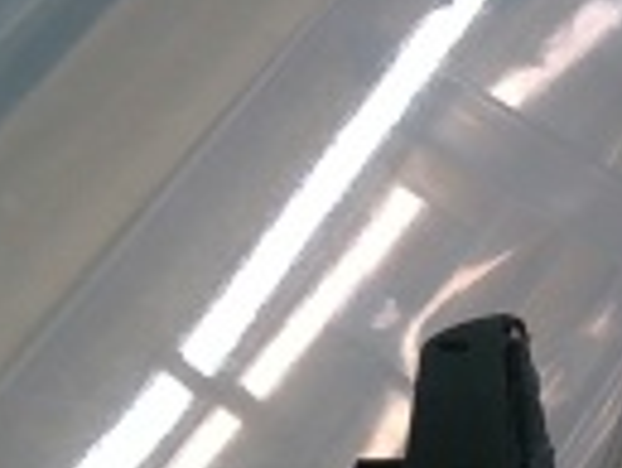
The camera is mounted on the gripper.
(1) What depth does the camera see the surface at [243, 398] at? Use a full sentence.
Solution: Measured from the camera, the surface at [243, 398] is 28.7 centimetres away.
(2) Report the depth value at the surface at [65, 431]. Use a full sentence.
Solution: From where the picture was taken, the surface at [65, 431] is about 29.5 centimetres away.
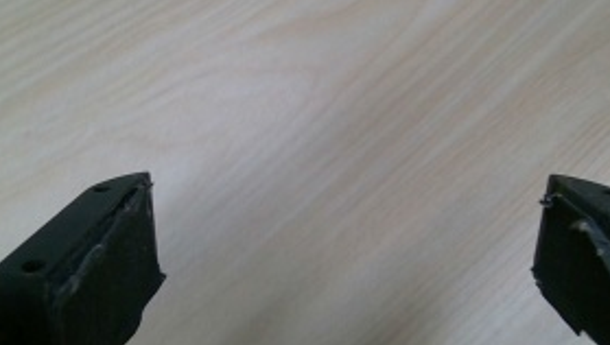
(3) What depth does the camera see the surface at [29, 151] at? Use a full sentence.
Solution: Measured from the camera, the surface at [29, 151] is 14.8 centimetres away.
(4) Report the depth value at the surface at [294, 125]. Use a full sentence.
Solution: From where the picture was taken, the surface at [294, 125] is about 15.2 centimetres away.
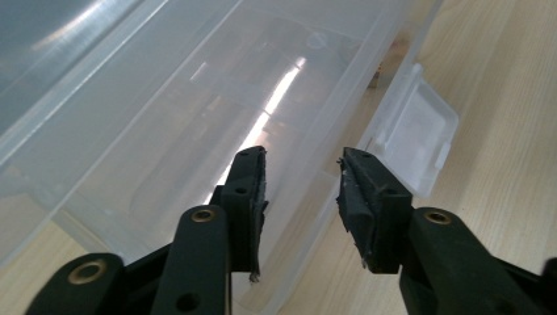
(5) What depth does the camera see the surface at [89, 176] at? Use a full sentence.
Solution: Measured from the camera, the surface at [89, 176] is 28.6 centimetres away.
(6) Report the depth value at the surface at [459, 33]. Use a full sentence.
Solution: From where the picture was taken, the surface at [459, 33] is about 30.9 centimetres away.
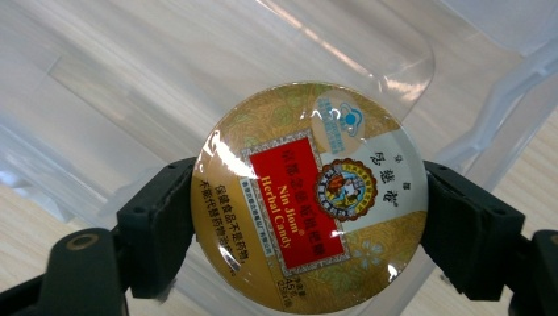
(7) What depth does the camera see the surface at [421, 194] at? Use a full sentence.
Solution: Measured from the camera, the surface at [421, 194] is 7.9 centimetres away.
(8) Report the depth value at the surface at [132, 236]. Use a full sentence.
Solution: From where the picture was taken, the surface at [132, 236] is about 6.4 centimetres away.
